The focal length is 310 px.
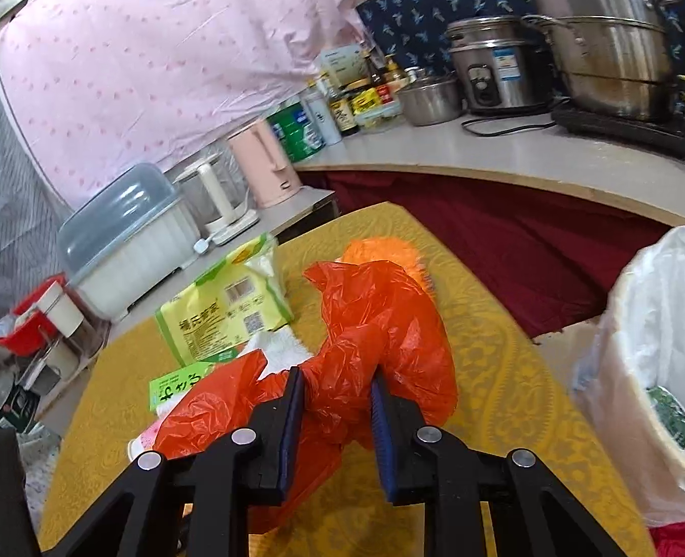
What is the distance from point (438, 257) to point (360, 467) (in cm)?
23.4

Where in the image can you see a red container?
(28, 326)

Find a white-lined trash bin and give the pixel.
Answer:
(669, 364)

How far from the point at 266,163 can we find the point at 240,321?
0.605 metres

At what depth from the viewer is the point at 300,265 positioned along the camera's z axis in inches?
17.56

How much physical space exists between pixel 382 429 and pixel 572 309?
2.117 feet

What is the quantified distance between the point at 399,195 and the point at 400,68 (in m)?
0.600

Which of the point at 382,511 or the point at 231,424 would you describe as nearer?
the point at 231,424

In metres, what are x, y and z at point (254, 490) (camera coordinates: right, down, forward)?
(-0.021, 0.050, 0.060)

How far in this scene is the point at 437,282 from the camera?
1.005 ft

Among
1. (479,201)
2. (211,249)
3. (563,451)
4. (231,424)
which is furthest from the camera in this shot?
(211,249)

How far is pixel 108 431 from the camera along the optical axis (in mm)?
311

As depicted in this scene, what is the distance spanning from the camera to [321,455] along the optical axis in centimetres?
10.2

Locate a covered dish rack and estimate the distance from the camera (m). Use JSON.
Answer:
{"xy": [132, 242], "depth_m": 0.642}

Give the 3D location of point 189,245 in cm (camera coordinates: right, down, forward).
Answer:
(-39.5, -9.0, 74.8)

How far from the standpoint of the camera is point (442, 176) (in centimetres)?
59.5

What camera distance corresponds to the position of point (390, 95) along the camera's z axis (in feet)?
3.261

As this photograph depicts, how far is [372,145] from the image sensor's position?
0.769 m

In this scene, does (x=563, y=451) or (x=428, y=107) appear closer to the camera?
(x=563, y=451)

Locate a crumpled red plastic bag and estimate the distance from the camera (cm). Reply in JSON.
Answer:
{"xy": [375, 323], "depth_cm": 12.2}

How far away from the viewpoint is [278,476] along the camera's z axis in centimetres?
6.4
